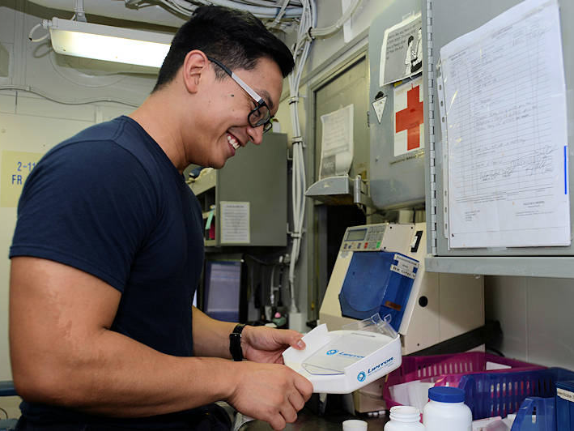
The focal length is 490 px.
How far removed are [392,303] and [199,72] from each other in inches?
32.5

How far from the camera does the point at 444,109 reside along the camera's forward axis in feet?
3.58

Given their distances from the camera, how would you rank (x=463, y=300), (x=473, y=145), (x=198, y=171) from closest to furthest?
1. (x=473, y=145)
2. (x=463, y=300)
3. (x=198, y=171)

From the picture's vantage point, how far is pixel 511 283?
148 cm

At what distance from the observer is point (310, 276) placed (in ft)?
8.47

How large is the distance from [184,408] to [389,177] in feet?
3.28

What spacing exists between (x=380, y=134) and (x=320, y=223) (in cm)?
100

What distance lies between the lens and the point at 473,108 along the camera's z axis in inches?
39.6

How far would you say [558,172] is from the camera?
82cm

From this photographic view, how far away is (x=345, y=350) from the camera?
3.63 ft

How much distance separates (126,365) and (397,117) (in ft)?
3.66

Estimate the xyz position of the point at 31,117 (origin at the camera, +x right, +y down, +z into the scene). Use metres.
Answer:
(-1.84, -0.70, 3.51)

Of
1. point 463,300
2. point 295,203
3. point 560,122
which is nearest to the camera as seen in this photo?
point 560,122

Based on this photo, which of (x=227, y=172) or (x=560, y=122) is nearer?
(x=560, y=122)

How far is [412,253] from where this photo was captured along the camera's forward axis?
143 cm

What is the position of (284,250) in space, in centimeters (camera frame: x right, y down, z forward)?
(-1, 21, 292)

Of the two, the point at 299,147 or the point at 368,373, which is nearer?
the point at 368,373

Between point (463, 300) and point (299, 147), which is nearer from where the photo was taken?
point (463, 300)

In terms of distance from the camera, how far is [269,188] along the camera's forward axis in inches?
110

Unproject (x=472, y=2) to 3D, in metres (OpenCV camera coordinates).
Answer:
(0.39, -0.45, 1.02)

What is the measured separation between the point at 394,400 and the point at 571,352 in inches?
18.8

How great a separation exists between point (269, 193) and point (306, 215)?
0.90 feet

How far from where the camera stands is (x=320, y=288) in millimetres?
2528
